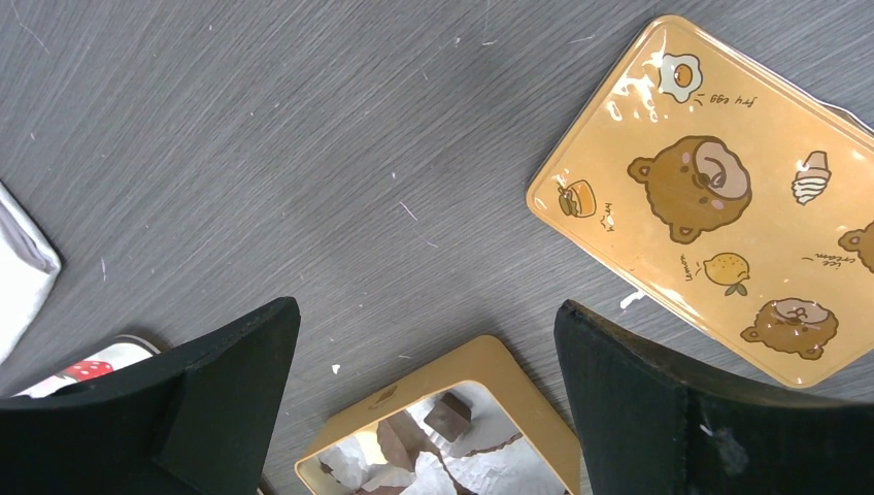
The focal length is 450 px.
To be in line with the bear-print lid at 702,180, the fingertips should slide 13.9 cm right.
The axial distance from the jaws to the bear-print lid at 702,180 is 8.7 cm.
